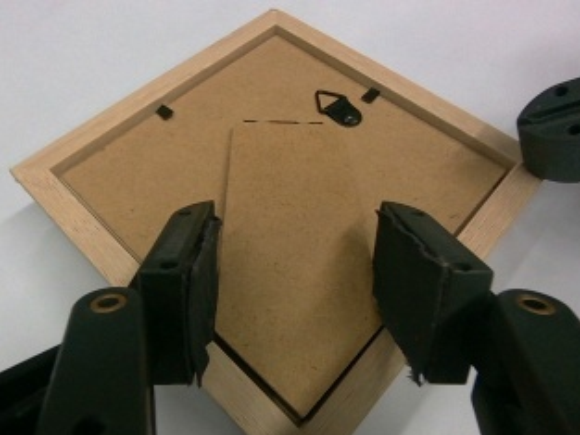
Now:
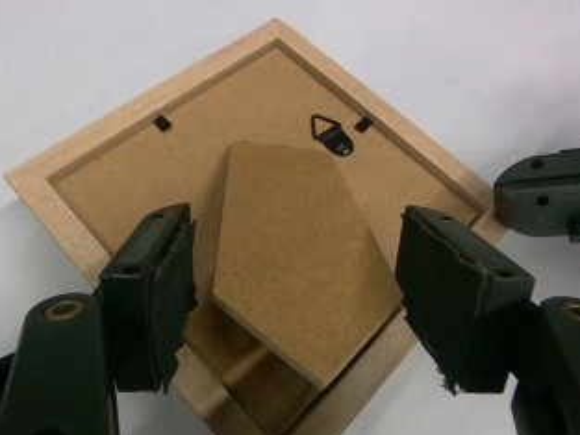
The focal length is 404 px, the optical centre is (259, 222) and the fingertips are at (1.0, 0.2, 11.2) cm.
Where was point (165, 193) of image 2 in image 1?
[169, 175]
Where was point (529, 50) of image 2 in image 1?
[540, 16]
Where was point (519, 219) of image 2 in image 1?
[553, 160]
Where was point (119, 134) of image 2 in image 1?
[122, 123]
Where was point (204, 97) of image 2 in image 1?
[205, 85]
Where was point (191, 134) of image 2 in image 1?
[194, 119]
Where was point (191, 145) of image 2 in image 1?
[194, 129]
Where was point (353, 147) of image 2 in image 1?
[361, 117]
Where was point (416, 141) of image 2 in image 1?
[428, 104]
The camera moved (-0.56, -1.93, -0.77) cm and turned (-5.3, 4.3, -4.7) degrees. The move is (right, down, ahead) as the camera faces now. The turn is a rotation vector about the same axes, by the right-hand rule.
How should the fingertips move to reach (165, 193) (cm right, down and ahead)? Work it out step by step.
Same point in image 1: (169, 175)
Lens distortion: small
With the camera's turn undone = (169, 175) rotated by (5.3, -4.3, 4.7) degrees = (141, 126)
Parallax in y = 126 - 193 = -67 px
Pixels from centre = 126 - 222 = -96 px
Depth = (focal length × move down - pixels from centre × move ahead) / parallax = (404 × (-1.93) - (-96) × (-0.77)) / (-67) = (-779.72 - 73.92) / (-67) = -853.64 / (-67) = 12.7 cm
Right of the camera = (x - centre x) × depth / focal length = (165 - 259) × 12.7 / 404 = -3.0 cm
Down from the camera = (y - centre y) × depth / focal length = (193 - 222) × 12.7 / 404 = -0.9 cm
Offset = (right, down, depth) - fingertips = (-3.0, -0.9, 12.7) - (1.0, 0.2, 11.2) = (-4.0, -1.1, 1.5) cm
If I closed now, would that point be between the fingertips? no
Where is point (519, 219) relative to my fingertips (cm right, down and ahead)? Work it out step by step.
Same point in image 1: (553, 160)
Lens distortion: small
With the camera's turn undone = (553, 160) rotated by (5.3, -4.3, 4.7) degrees = (518, 148)
Parallax in y = 148 - 219 = -71 px
Pixels from centre = 148 - 222 = -74 px
Depth = (focal length × move down - pixels from centre × move ahead) / parallax = (404 × (-1.93) - (-74) × (-0.77)) / (-71) = (-779.72 - 56.98) / (-71) = -836.7 / (-71) = 11.8 cm
Right of the camera = (x - centre x) × depth / focal length = (519 - 259) × 11.8 / 404 = 7.6 cm
Down from the camera = (y - centre y) × depth / focal length = (219 - 222) × 11.8 / 404 = -0.1 cm
Offset = (right, down, depth) - fingertips = (7.6, -0.1, 11.8) - (1.0, 0.2, 11.2) = (6.6, -0.3, 0.6) cm
If I closed now, would that point be between the fingertips? no
